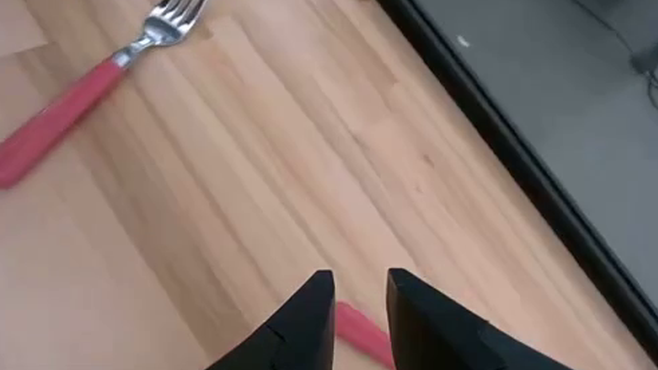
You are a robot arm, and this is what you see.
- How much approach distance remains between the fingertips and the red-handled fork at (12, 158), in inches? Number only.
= 4.9
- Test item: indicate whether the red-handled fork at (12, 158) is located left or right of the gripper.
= left
